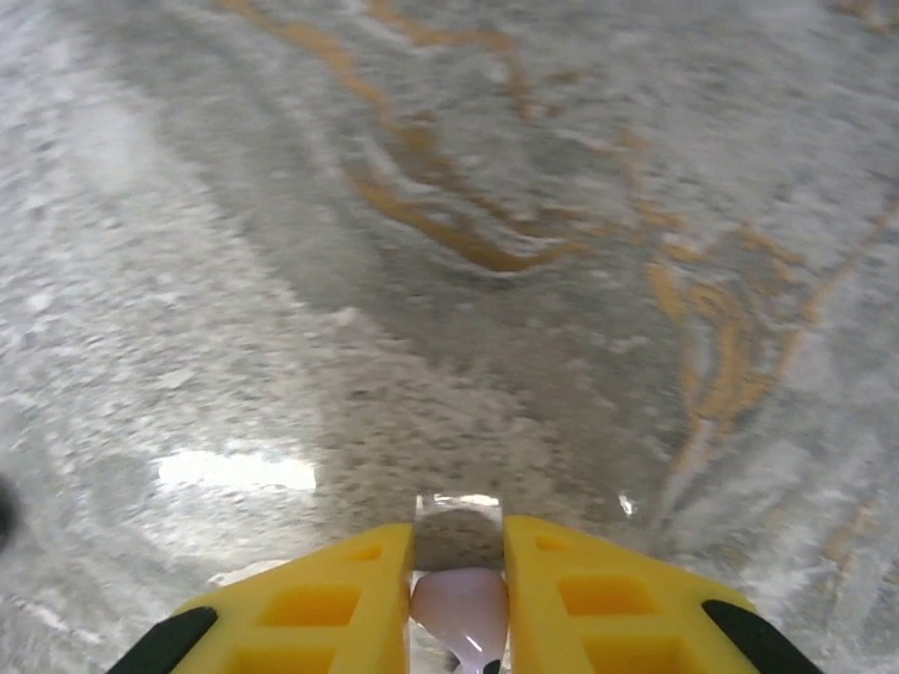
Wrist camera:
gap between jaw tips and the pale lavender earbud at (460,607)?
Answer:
0.4 in
